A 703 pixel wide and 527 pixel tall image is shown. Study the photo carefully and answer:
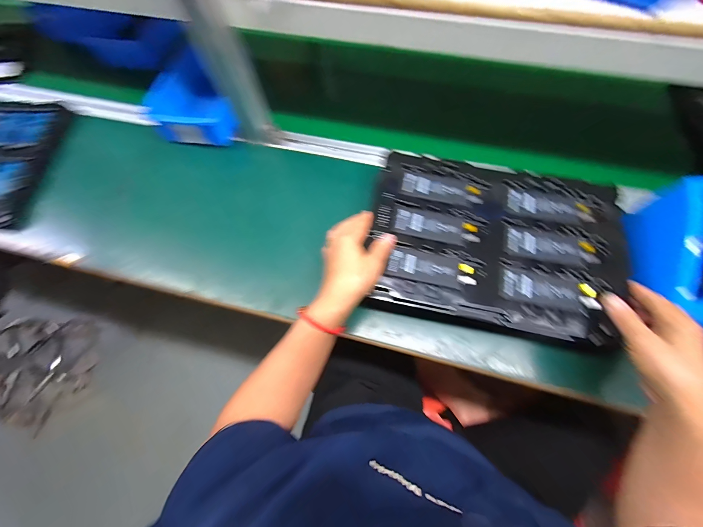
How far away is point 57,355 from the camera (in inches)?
42.90

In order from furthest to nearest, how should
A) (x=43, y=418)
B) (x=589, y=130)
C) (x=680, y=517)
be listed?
(x=43, y=418) > (x=589, y=130) > (x=680, y=517)

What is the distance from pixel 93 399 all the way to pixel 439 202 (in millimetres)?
1467

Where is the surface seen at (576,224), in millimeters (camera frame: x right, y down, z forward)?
(303, -52, 395)

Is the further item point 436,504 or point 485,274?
point 485,274

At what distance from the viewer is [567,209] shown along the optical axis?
0.409 metres

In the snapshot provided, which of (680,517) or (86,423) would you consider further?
(86,423)

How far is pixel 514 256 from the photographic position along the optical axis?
0.387m

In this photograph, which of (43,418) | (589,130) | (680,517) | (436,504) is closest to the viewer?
(436,504)

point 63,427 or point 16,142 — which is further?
point 63,427

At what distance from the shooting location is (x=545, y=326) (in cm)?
35.5

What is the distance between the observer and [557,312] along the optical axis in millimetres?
361

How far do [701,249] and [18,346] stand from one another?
1.797 m

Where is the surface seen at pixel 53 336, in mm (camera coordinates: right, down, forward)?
(-1069, 262, 1068)

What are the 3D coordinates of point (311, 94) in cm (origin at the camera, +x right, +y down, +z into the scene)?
(-11.1, -48.3, 84.1)

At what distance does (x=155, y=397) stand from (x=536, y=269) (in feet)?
5.070

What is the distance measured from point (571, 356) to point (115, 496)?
1.567 m

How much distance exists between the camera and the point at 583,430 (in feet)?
1.753

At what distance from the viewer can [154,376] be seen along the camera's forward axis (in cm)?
131.1

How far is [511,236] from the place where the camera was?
397mm

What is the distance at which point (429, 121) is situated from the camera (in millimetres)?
768

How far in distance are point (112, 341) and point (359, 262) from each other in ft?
4.384

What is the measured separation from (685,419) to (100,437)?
162.6 centimetres
